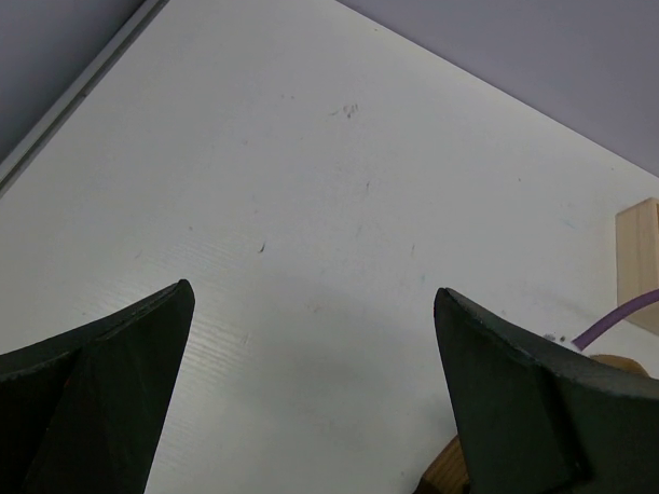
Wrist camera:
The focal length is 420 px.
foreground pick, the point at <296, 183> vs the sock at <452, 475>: The sock at <452, 475>
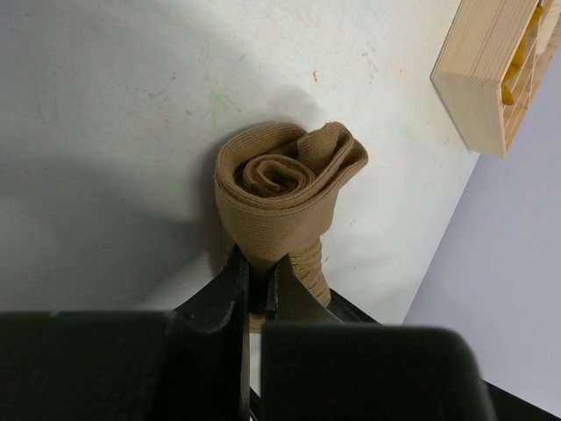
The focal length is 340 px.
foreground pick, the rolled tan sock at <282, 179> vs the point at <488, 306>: The rolled tan sock at <282, 179>
